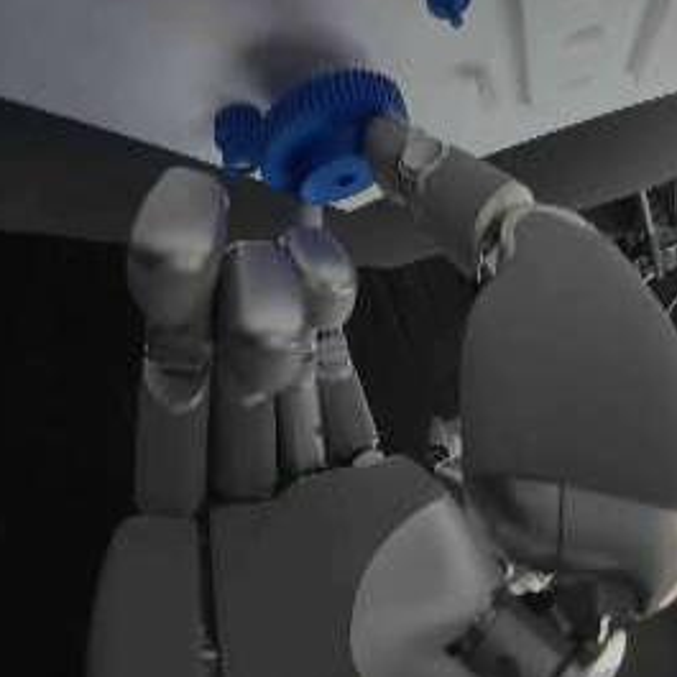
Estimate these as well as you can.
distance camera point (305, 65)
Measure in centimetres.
11.3 cm or so.
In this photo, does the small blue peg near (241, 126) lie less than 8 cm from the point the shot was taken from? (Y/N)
N.
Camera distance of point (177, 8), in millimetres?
I'd estimate 77 mm.
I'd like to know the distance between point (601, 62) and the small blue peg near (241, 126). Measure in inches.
Looks like 6.7 in.
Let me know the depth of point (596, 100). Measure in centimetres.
Estimated at 14.6 cm.
